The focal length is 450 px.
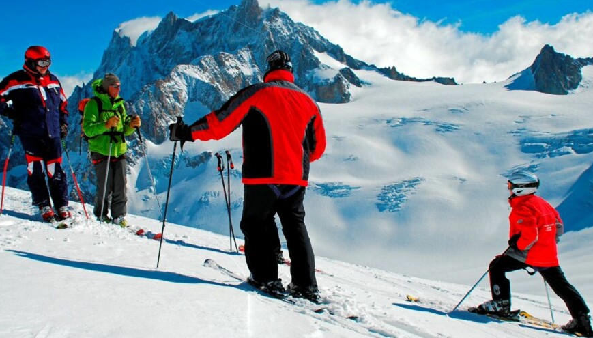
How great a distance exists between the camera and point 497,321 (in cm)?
500

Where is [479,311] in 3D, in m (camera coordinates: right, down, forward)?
(2.21, 1.72, 5.38)

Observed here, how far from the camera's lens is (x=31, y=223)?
5.39 meters

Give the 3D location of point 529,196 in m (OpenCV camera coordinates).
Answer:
(2.90, 0.35, 5.53)

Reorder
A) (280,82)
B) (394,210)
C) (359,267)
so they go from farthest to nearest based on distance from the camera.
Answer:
1. (394,210)
2. (359,267)
3. (280,82)

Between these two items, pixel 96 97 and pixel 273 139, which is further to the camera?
pixel 96 97

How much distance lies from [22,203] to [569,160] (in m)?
79.0

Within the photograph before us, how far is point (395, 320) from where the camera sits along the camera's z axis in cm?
363

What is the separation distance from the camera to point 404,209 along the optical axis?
223ft

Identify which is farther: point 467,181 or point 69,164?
point 467,181

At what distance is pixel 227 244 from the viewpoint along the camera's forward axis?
8322mm

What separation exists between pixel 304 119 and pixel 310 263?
52.1 inches

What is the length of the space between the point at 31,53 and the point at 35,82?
392 millimetres

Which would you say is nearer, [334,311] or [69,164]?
[334,311]

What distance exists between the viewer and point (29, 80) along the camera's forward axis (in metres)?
6.12

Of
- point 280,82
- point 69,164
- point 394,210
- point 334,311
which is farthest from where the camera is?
point 394,210

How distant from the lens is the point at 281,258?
19.7 ft

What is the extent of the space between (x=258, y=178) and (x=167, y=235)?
13.2 feet

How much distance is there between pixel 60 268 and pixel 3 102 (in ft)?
12.7

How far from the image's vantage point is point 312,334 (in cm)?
242

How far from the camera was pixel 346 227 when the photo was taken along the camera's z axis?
69.3m

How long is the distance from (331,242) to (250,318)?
6571 centimetres

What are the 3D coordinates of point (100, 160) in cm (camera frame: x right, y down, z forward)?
(-316, -14, 725)
